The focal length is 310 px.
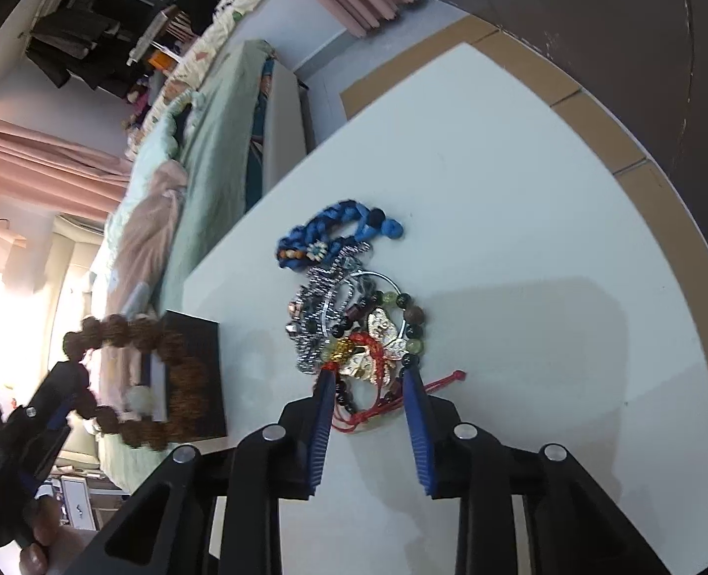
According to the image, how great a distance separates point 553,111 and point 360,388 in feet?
0.630

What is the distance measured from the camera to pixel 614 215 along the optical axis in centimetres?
9.4

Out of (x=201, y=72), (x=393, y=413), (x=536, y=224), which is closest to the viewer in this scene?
(x=536, y=224)

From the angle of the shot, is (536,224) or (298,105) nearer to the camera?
(536,224)

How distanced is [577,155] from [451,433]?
0.139m

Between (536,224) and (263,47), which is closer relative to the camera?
(536,224)

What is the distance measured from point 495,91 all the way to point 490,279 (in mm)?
125

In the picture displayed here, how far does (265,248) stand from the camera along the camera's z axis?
26.7cm

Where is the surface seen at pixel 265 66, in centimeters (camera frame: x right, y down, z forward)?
(-40.1, -97.6, 104.0)

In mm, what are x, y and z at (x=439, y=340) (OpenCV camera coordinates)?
(41, 25, 140)

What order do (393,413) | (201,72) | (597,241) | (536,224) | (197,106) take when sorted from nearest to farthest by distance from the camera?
1. (597,241)
2. (536,224)
3. (393,413)
4. (197,106)
5. (201,72)

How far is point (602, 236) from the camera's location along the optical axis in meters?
0.097

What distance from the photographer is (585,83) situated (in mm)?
460

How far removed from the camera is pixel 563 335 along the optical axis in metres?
0.102

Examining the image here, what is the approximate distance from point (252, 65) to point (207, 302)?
1.132 meters

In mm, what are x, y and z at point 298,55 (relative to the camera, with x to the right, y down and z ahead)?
(-318, -1268, 1290)

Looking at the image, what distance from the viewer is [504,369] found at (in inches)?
4.56

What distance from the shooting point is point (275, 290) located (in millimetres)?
240

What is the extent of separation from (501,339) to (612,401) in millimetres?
58

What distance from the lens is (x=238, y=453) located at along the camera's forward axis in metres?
0.069

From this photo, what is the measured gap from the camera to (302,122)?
1.060 metres

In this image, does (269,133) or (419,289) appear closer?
(419,289)

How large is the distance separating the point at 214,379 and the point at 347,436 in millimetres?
163
